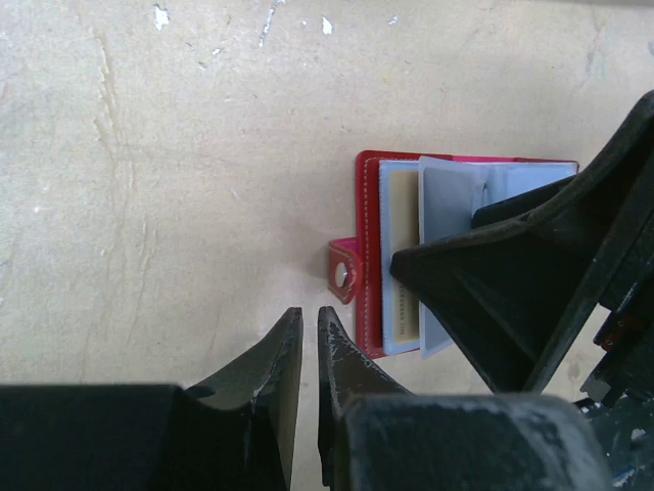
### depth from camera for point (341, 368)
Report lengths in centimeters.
8.7 cm.

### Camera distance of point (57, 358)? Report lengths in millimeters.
149 mm.

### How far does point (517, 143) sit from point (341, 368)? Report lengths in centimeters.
20.5 cm.

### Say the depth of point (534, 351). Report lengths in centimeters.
12.5 cm.

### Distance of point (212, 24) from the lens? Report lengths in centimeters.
16.1 cm.

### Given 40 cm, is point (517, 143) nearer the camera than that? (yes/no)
Yes.

